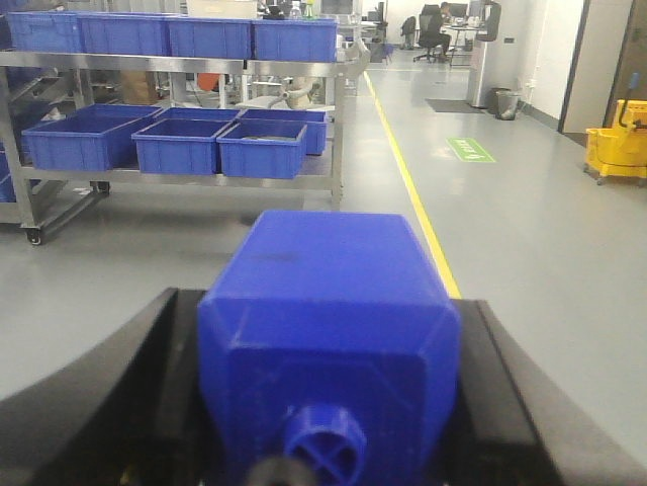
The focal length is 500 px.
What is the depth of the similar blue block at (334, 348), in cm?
7.9
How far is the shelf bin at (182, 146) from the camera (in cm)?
210.6
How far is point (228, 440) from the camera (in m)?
0.079
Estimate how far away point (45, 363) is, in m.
1.624
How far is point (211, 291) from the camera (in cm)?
8.2
